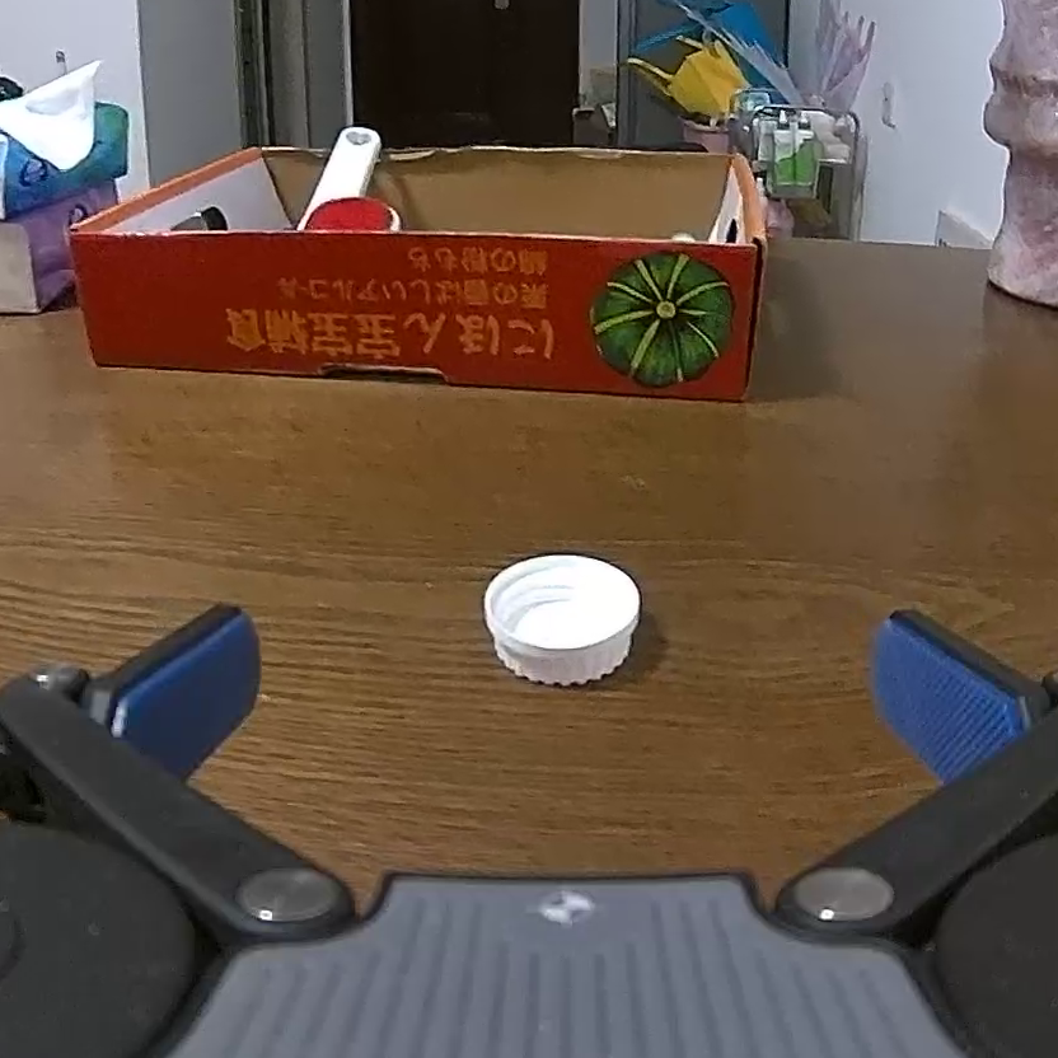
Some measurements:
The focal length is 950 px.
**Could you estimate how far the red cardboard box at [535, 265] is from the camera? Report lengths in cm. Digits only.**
38.7

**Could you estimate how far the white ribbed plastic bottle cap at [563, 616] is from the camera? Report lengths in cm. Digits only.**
24.7

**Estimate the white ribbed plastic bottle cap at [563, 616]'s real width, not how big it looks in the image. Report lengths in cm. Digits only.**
4.0

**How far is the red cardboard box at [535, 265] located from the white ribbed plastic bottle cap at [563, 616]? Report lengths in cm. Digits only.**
17.9

